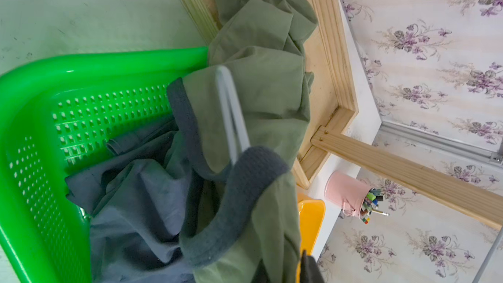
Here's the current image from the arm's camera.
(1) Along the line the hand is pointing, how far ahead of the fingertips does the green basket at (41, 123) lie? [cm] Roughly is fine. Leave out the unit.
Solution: 15
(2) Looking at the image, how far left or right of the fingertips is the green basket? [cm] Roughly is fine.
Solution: 23 to the left
